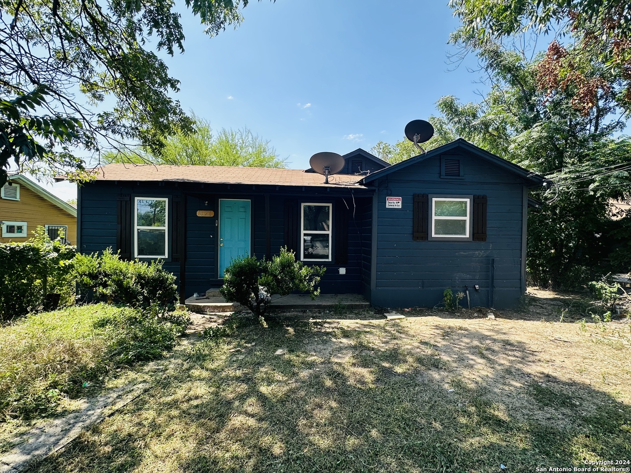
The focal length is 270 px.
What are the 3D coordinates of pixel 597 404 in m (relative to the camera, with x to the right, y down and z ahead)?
(2.67, 1.60, 2.55)

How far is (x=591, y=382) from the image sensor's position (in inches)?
117

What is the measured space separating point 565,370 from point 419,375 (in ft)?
6.01

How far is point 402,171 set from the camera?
6.09m

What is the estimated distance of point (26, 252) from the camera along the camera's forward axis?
4.84 metres

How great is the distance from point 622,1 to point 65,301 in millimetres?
11187

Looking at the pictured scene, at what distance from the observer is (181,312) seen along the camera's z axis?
206 inches

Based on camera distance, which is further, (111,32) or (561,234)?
(561,234)

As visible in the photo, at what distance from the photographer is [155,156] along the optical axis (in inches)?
248

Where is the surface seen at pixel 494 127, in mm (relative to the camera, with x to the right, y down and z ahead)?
(8013, -4894, 12078)

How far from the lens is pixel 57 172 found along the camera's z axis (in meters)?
5.16

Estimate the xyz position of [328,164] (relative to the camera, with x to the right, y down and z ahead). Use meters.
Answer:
(0.32, -1.82, 6.78)

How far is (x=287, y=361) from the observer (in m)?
3.41

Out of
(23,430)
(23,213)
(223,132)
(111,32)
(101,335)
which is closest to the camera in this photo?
(23,430)

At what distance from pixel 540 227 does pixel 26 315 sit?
41.8ft

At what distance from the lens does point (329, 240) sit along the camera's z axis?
275 inches

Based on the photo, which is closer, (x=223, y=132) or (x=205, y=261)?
(x=205, y=261)

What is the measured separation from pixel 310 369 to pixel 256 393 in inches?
29.8

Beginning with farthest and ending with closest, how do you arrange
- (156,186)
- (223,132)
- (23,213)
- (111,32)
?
(223,132), (23,213), (156,186), (111,32)

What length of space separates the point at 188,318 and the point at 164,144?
12.4 ft

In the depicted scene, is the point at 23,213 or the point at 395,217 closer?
the point at 395,217

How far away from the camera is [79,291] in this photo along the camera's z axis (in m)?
6.07

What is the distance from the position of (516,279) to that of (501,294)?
519 millimetres
